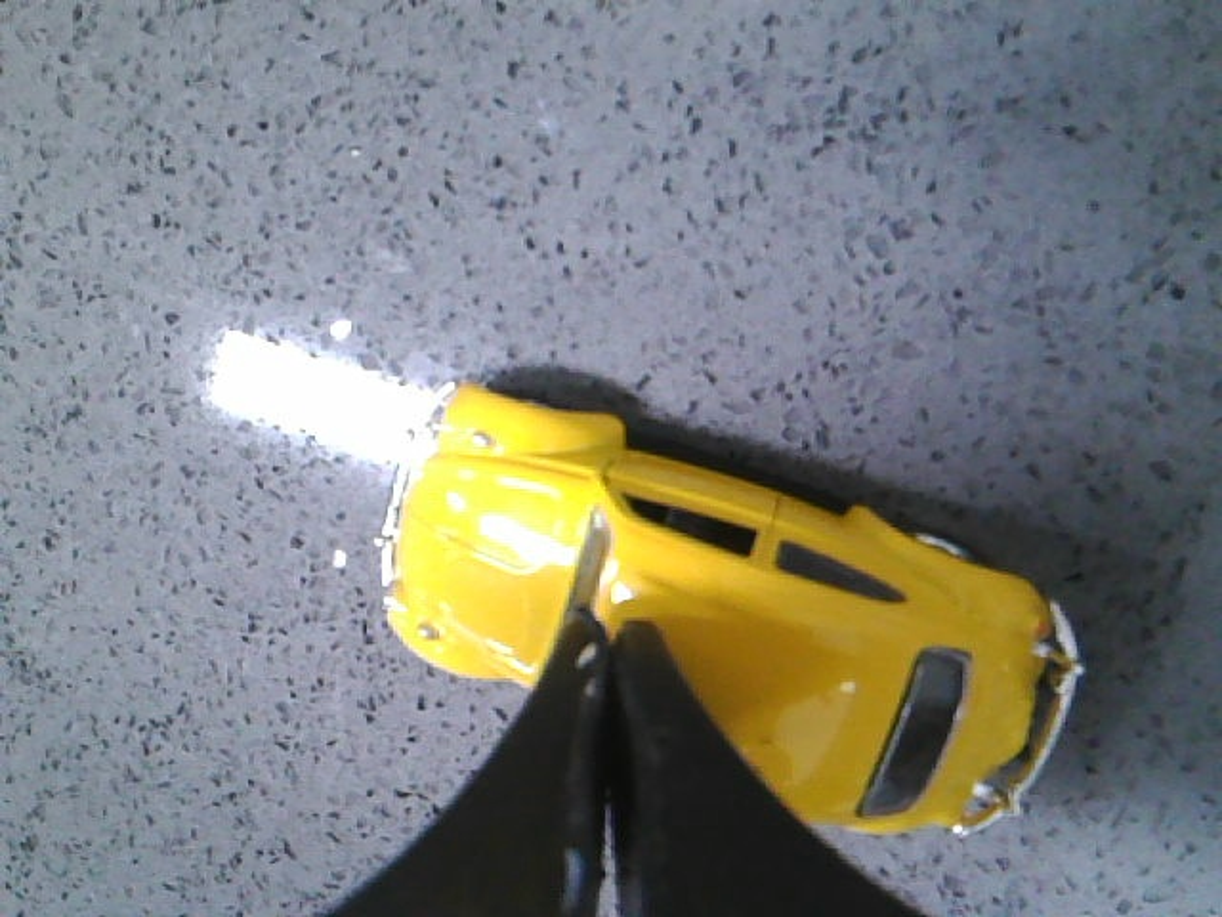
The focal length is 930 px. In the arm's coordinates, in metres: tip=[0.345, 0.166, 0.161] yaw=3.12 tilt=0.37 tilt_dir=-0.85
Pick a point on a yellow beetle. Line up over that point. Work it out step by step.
Yellow beetle: pixel (888, 677)
Going straight down, the gripper lands at: (687, 600)
Gap right in the image ≈ 0.032 m
Gap up in the image ≈ -0.001 m
Image right, in the arm's axes = (cos(yaw), sin(yaw)) = (cos(3.12), sin(3.12)) = (-1.000, 0.022)
Image up, in the arm's axes = (-sin(yaw), cos(yaw)) = (-0.022, -1.000)
Move = gap right × image right + gap up × image up = 0.032 × (-1.000, 0.022) + (-0.001) × (-0.022, -1.000) = (-0.032, 0.002) m
New position = tip + move = (0.345, 0.166) + (-0.032, 0.002) = (0.313, 0.168) m
Distance to move = √((-0.032)² + 0.002²) = 0.032 m
Lined up already (within 0.02 m)? 0.032 ≥ 0.02, so no
